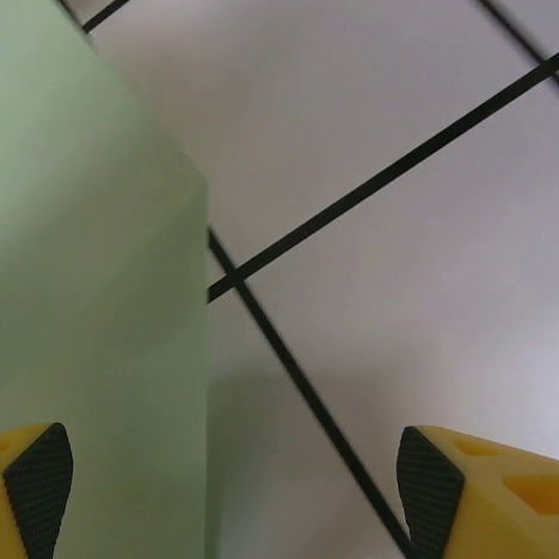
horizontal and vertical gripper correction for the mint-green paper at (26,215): left: 0.07m, up: 0.02m
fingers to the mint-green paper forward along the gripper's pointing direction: 0.08m
